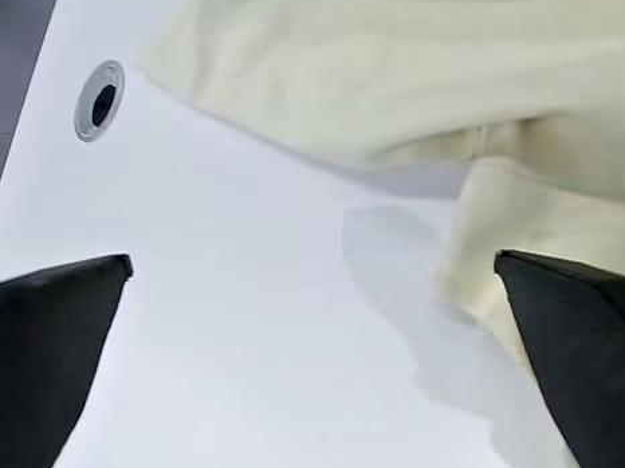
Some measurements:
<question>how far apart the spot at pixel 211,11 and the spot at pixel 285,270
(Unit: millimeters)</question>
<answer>That's roughly 184 millimeters.</answer>
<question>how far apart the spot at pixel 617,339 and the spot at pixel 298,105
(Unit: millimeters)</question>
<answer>That's roughly 175 millimeters.</answer>
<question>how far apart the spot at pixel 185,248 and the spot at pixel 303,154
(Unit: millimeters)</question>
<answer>That's roughly 94 millimeters.</answer>
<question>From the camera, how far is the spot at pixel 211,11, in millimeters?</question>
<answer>Looks like 272 millimeters.</answer>
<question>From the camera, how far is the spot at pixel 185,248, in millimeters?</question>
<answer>Roughly 241 millimeters from the viewpoint.</answer>
